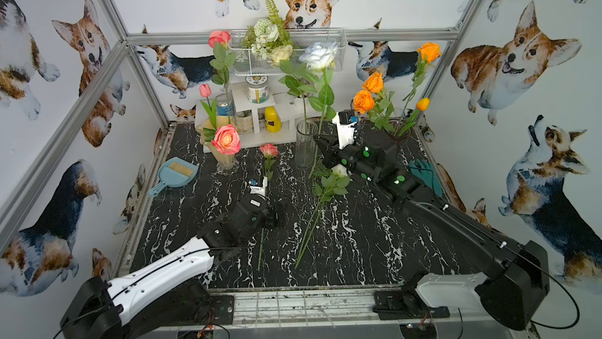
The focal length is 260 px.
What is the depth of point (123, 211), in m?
0.94
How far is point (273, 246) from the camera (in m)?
0.87
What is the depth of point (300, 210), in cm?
95.4
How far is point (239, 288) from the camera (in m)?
0.80
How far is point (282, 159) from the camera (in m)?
1.10
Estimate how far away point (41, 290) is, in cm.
60.4
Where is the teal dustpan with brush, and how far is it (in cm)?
(177, 171), 105.1 cm
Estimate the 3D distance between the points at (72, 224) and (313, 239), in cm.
69.7
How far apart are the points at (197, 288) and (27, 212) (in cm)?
40.4
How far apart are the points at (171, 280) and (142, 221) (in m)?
0.56
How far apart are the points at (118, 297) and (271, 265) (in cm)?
49.0
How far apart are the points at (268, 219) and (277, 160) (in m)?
0.41
